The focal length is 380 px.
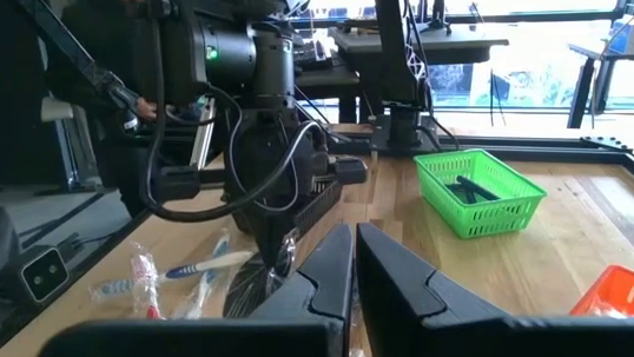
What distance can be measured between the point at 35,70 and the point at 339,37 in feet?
6.36

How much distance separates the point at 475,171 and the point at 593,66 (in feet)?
7.41

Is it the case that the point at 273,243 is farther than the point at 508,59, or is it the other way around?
the point at 508,59

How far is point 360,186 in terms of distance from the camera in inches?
24.04

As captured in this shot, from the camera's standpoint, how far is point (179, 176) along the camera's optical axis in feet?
0.99

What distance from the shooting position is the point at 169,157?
838mm

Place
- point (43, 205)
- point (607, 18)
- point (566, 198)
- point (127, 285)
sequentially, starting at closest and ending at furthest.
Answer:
point (127, 285)
point (566, 198)
point (43, 205)
point (607, 18)

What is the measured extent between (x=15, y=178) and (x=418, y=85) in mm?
2857

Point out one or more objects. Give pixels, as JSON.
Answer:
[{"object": "person", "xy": [114, 30]}]

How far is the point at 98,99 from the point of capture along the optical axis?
79.9 centimetres

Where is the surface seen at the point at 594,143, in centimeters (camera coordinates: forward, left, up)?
(67.4, -50.1, 6.4)

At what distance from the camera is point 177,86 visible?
0.25m

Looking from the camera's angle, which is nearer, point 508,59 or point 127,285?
point 127,285

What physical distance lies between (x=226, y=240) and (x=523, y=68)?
10.963ft

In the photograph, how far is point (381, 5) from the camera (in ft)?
1.78

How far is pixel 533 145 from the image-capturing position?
0.70 meters

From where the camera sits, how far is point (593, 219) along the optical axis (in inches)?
19.46

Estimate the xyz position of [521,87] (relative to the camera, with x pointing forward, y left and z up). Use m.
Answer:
(3.157, -1.725, 0.766)
